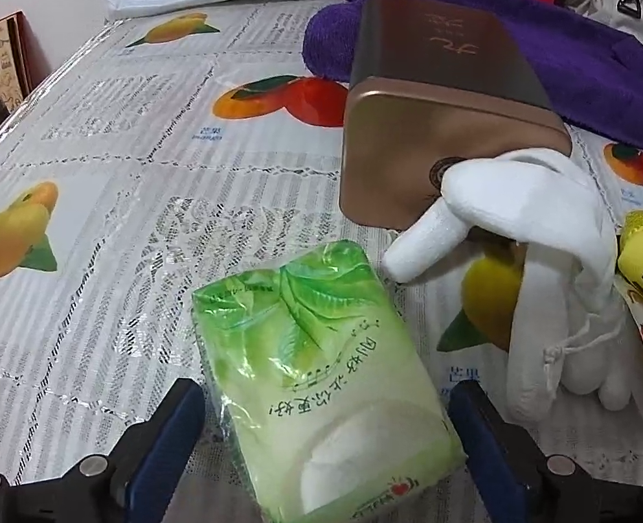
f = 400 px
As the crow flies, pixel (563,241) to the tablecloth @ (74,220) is 196 mm.
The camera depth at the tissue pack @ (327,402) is 86 mm.
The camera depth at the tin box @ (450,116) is 117 mm.
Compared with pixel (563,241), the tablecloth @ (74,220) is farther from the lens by 66 mm.
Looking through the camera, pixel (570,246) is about 95 mm away.
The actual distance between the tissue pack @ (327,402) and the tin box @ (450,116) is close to 93 mm.
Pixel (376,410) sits 84 mm from the camera.
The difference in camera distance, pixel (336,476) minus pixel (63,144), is -123 mm.
